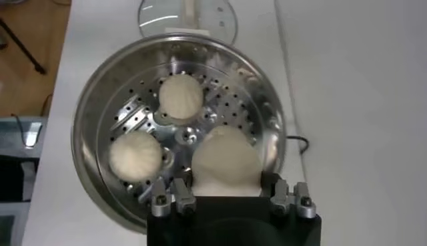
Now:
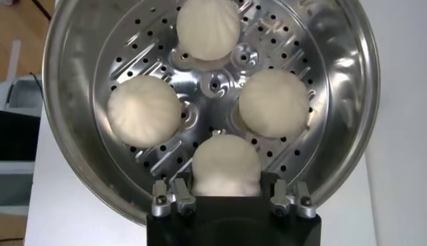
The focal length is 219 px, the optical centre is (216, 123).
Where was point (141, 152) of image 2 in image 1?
[131, 185]
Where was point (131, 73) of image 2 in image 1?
[125, 128]
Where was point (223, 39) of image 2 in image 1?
[191, 106]
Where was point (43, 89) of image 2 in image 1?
[70, 144]
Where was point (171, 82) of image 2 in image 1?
[154, 134]
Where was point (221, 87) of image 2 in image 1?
[190, 138]
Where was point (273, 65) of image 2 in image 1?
[227, 121]
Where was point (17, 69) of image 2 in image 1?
out of view
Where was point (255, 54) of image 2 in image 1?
[214, 114]
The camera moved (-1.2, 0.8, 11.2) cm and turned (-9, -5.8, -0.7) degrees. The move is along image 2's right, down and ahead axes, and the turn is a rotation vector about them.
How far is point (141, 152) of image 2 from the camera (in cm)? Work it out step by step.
In image 1: (131, 185)
Lens distortion: small
Corrected for the turn = (131, 185) rotated by (9, 5.8, 0.7) degrees = (157, 147)
Disparity in x = 157 − 141 = 16 px
Pixels from centre = 157 − 216 = -59 px
Depth = (focal length × move right − pixels from centre × move ahead) ÷ disparity = (219 × (-1.2) − (-59) × 11.2) ÷ 16 = (-262.8 − (-660.8)) ÷ 16 = 398 ÷ 16 = 24.9 cm
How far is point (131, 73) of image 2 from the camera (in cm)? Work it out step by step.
In image 1: (125, 128)
Lens distortion: small
Corrected for the turn = (125, 128) rotated by (9, 5.8, 0.7) degrees = (150, 93)
Disparity in y = 93 − 73 = 20 px
Pixels from centre = 93 − 123 = -30 px
Depth = (focal length × move down − pixels from centre × move ahead) ÷ disparity = (219 × 0.8 − (-30) × 11.2) ÷ 20 = (175.2 − (-336)) ÷ 20 = 511.2 ÷ 20 = 25.6 cm
